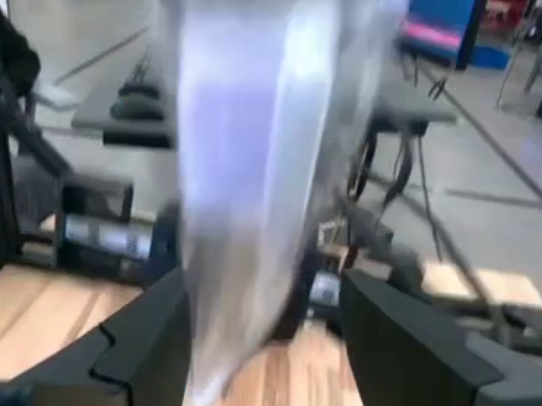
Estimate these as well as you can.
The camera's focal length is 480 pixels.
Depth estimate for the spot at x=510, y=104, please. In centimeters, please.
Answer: 497.0 cm
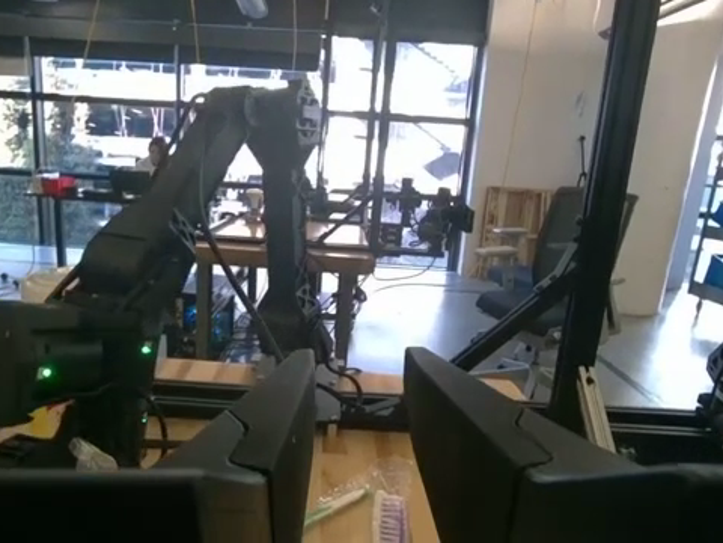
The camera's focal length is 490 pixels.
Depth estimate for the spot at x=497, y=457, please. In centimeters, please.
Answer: 6.5 cm
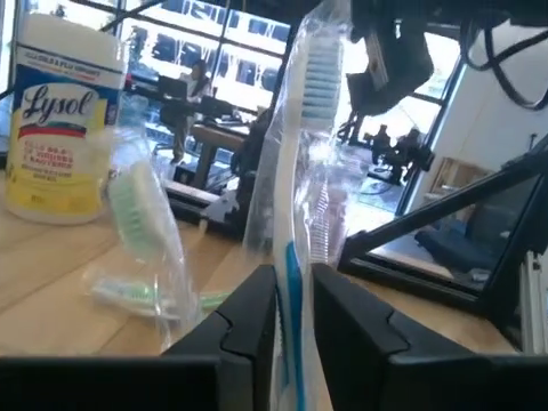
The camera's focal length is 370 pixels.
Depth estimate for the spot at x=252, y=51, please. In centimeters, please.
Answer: 402.8 cm
